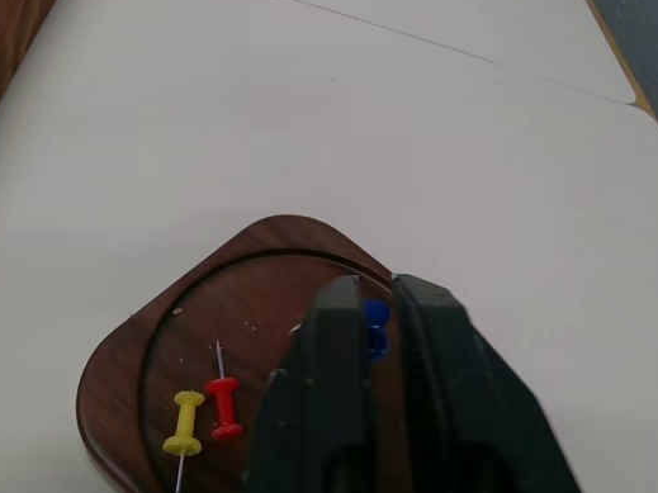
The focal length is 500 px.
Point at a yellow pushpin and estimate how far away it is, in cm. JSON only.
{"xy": [184, 418], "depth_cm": 11.4}
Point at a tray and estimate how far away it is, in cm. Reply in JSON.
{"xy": [128, 387], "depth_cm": 11.5}
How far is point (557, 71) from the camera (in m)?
0.308
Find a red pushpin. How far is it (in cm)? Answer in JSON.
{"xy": [223, 403], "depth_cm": 12.0}
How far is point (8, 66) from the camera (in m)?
0.169
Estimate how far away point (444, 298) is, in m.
0.082
